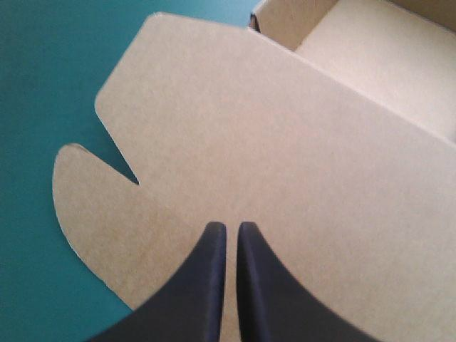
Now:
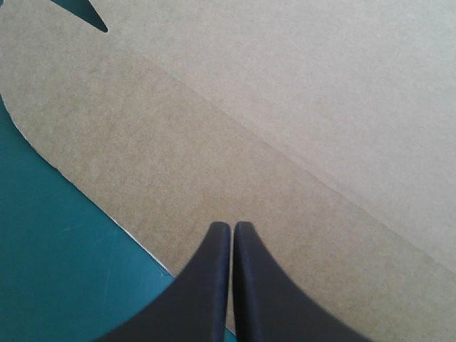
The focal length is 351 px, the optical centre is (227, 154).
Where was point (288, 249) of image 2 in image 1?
out of view
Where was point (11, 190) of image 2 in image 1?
[73, 298]
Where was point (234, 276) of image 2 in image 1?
on the gripper
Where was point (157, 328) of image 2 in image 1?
on the gripper
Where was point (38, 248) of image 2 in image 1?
out of view
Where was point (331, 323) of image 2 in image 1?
on the gripper
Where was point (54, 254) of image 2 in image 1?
out of view
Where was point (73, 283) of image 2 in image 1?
out of view
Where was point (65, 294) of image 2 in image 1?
out of view
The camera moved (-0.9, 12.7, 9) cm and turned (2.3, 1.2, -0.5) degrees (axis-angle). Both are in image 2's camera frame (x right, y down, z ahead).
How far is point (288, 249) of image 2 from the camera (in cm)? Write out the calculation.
Match in image 1: out of view, so can't triangulate
Depth by eye: about 21.1 cm
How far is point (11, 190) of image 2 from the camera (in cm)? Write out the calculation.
Match in image 1: (73, 298)
Lens distortion: small
Without the rotation = (73, 298) rotated by (-2.3, -1.2, 0.5) degrees = (60, 315)
Disparity in y = 315 - 190 = 125 px
Pixels from centre = 315 - 154 = 161 px
Depth = (focal length * move down - pixels from centre * move ahead) / disparity = (351 * 12.7 - 161 * 9) / 125 = (4457.7 - 1449) / 125 = 3008.7 / 125 = 24.1 cm
